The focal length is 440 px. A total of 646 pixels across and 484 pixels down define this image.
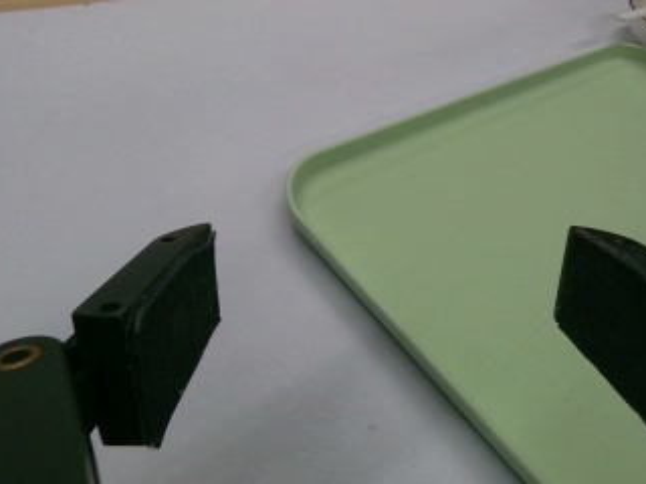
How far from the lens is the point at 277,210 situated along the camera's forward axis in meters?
0.211

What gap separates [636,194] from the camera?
0.247 metres

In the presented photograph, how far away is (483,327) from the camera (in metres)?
0.177

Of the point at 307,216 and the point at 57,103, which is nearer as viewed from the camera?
the point at 307,216

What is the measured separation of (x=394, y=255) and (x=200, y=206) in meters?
0.093

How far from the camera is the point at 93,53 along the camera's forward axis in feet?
0.925

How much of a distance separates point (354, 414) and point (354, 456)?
0.045ft

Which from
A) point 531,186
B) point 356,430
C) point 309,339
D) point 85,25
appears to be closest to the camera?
point 356,430

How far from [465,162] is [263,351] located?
158 mm

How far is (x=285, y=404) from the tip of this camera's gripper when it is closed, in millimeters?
68

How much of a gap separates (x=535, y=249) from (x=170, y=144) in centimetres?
19.3

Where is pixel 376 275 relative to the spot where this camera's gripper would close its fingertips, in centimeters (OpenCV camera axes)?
(0.8, 0.7, 7.5)

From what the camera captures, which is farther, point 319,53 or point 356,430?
point 319,53

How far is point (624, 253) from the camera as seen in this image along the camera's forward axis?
79 millimetres

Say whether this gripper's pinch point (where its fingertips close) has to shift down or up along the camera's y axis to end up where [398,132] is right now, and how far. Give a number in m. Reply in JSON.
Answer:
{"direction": "up", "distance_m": 0.070}

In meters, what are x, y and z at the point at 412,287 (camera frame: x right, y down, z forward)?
(0.039, 0.019, 0.186)

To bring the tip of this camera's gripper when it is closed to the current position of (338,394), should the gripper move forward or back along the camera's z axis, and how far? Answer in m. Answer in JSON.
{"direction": "forward", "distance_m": 0.043}

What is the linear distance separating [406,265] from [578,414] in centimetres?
8.7

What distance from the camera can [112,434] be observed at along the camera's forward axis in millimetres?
72

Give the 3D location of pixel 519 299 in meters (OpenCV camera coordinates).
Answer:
(0.087, 0.025, 0.188)

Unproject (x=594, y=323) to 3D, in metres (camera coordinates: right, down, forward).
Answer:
(0.055, 0.017, 0.086)

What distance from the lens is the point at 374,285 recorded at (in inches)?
7.28

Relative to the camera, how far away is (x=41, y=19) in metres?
0.301

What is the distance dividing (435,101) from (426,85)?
0.021 m

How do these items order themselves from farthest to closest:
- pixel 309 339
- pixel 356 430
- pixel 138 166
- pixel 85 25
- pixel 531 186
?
pixel 85 25
pixel 531 186
pixel 138 166
pixel 309 339
pixel 356 430

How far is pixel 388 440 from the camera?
14.7cm

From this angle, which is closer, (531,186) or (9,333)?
(9,333)
